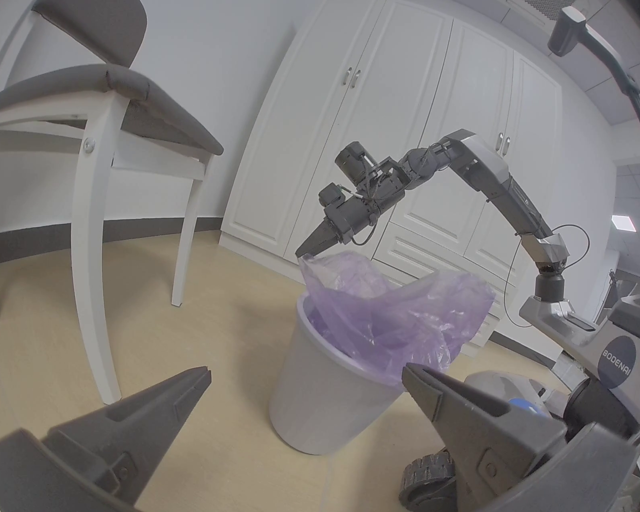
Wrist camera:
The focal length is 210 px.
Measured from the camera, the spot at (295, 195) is 972 mm away.
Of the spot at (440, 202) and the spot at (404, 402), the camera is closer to the spot at (404, 402).
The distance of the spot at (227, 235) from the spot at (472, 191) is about 1255 mm.
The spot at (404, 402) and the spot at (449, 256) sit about 679 mm from each other.
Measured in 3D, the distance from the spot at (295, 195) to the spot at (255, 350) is 726 mm.
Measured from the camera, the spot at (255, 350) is 478 mm away.
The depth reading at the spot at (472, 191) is 835 mm.
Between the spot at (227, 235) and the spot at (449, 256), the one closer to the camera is the spot at (449, 256).
